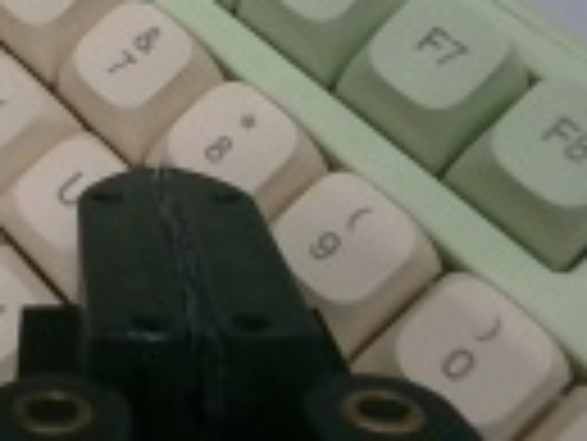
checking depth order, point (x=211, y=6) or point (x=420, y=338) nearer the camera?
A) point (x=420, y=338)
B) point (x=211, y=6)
A) point (x=420, y=338)

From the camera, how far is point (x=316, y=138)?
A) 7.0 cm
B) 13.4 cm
B) 13.4 cm

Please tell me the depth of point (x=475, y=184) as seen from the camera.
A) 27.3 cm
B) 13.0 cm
B) 13.0 cm

